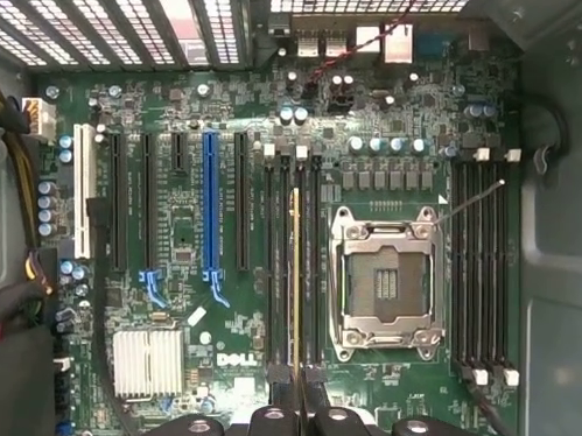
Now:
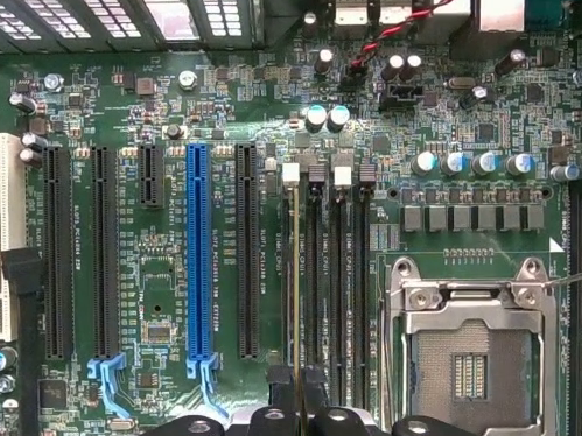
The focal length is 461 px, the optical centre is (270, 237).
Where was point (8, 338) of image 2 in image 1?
[88, 256]
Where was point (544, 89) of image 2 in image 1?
[434, 97]
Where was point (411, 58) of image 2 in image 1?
[346, 78]
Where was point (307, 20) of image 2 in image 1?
[280, 53]
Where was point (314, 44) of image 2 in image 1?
[285, 68]
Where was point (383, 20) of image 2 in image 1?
[328, 54]
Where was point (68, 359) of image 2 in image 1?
[123, 273]
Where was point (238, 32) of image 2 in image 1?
[236, 58]
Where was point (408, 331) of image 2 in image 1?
[346, 253]
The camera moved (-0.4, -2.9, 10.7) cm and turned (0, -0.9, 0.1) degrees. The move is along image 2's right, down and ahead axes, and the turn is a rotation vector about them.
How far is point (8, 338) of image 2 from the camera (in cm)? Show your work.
In image 1: (88, 256)
Lens distortion: small
Corrected for the turn = (88, 256) rotated by (0, 0.9, -0.1) degrees = (96, 256)
Parallax in x = 96 − 8 = 88 px
Pixels from centre = 96 − 270 = -174 px
Depth = (focal length × move right − pixels from centre × move ahead) / parallax = (461 × (-0.4) − (-174) × 10.7) / 88 = (-184.4 − (-1861.8)) / 88 = 1677.4 / 88 = 19.1 cm
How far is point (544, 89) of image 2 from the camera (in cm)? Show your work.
In image 1: (434, 97)
Lens distortion: small
Corrected for the turn = (434, 97) rotated by (0, 0.9, -0.1) degrees = (442, 96)
Parallax in x = 442 − 544 = -102 px
Pixels from centre = 442 − 270 = 172 px
Depth = (focal length × move right − pixels from centre × move ahead) / parallax = (461 × (-0.4) − 172 × 10.7) / (-102) = (-184.4 − 1840.4) / (-102) = -2024.8 / (-102) = 19.9 cm
